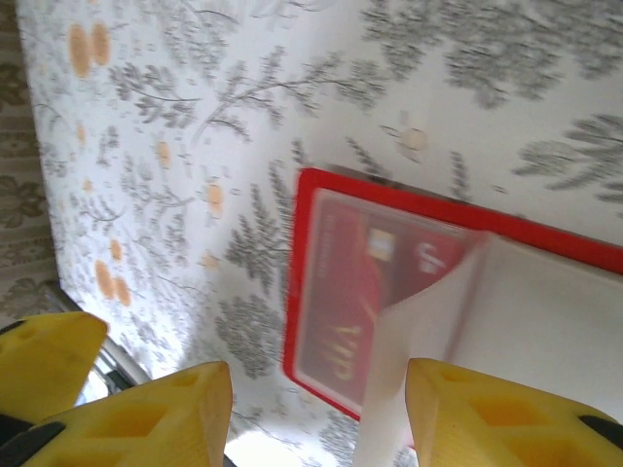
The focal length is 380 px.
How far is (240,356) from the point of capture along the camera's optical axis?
237 millimetres

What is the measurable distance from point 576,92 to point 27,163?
578mm

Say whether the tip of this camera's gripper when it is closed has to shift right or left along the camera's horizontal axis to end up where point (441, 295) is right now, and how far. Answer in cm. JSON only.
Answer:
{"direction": "right", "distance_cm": 4.0}

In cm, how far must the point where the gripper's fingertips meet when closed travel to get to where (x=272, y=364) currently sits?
13.3

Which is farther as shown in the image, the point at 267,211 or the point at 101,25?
the point at 101,25

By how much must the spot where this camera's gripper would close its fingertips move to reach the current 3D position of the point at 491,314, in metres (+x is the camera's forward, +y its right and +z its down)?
(0.030, 0.056, -0.009)

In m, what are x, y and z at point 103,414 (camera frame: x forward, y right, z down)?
(0.066, -0.037, 0.032)

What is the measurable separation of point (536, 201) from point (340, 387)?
110 mm

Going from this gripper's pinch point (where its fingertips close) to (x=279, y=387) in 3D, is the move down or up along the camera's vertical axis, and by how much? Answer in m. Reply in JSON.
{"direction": "down", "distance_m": 0.053}

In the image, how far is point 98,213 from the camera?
0.342 m

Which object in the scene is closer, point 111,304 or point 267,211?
point 267,211

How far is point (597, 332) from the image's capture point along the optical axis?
10.8cm

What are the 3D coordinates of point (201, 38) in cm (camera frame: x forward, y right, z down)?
(19.7, -5.9, -10.2)

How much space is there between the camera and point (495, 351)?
0.405ft

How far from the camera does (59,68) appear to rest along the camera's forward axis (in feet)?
1.087

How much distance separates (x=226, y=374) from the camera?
0.294ft

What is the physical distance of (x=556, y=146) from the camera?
107 millimetres

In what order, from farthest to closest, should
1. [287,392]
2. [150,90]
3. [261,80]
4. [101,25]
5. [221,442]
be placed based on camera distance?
[101,25]
[150,90]
[287,392]
[261,80]
[221,442]

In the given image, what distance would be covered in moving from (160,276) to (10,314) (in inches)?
14.91

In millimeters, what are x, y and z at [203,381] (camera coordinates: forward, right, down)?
(78, -23, 31)

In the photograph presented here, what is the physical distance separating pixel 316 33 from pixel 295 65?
16mm

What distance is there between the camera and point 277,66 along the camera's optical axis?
16.8 centimetres

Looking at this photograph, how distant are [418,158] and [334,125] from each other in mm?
39

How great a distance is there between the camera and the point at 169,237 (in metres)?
0.265

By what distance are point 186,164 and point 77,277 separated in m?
0.285

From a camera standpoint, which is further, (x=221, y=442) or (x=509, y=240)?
(x=509, y=240)

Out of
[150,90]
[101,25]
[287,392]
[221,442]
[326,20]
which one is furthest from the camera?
[101,25]
